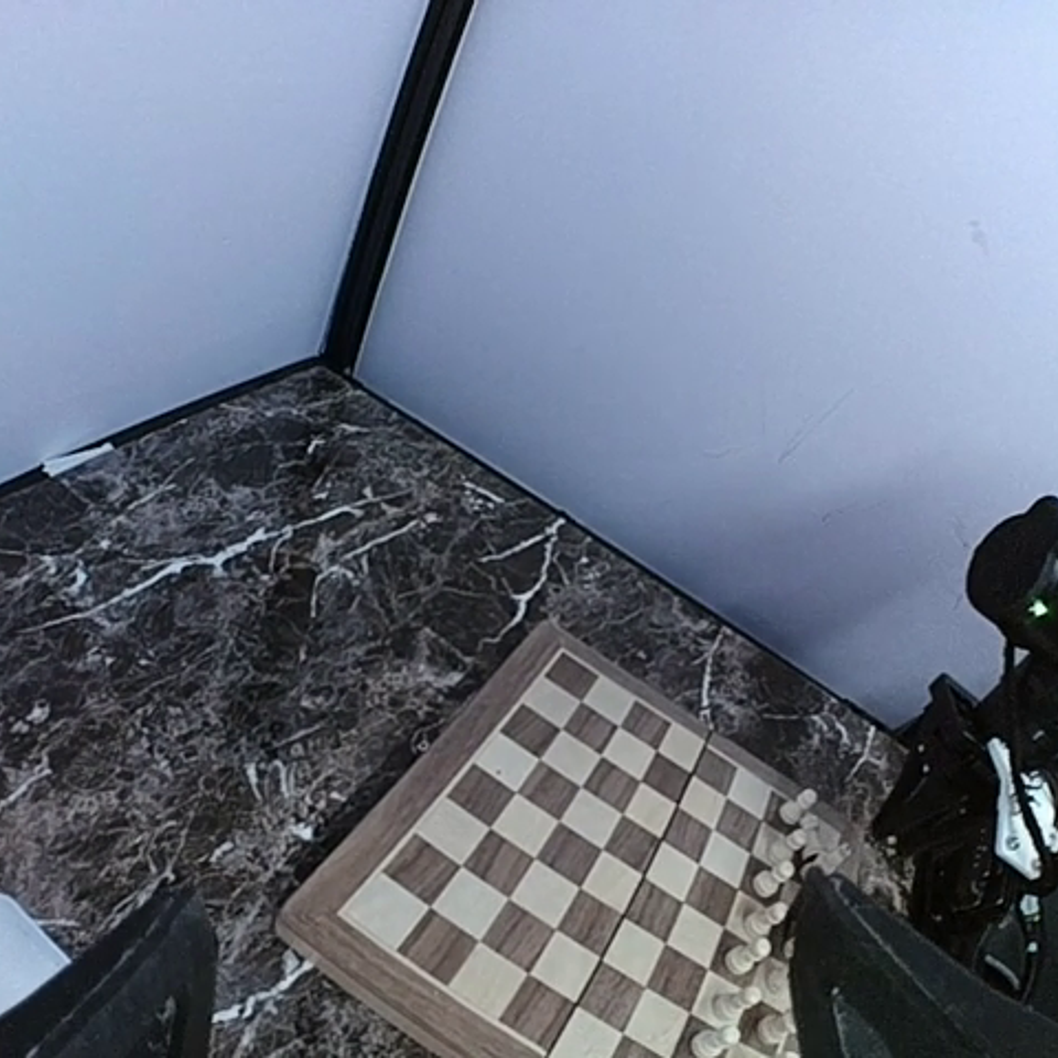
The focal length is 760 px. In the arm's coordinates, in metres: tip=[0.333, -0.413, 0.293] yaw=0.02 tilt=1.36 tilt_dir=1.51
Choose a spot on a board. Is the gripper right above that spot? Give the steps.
Board: at (541, 898)
Going straight down, the gripper lands: below the picture
Gap right in the picture ≈ 0.113 m
Gap up in the picture ≈ 0.135 m
Picture right, in the arm's axes = (cos(yaw), sin(yaw)) = (cos(0.02), sin(0.02)) = (1.000, 0.020)
Picture up, in the arm's axes = (-sin(yaw), cos(yaw)) = (-0.020, 1.000)
Move = gap right × picture right + gap up × picture up = 0.113 × (1.000, 0.020) + 0.135 × (-0.020, 1.000) = (0.110, 0.137) m
Target = tip + move = (0.333, -0.413) + (0.110, 0.137) = (0.443, -0.276) m
Distance to move = √(0.110² + 0.137²) = 0.176 m
Lined up (within 0.02 m)? 0.176 ≥ 0.02, so no
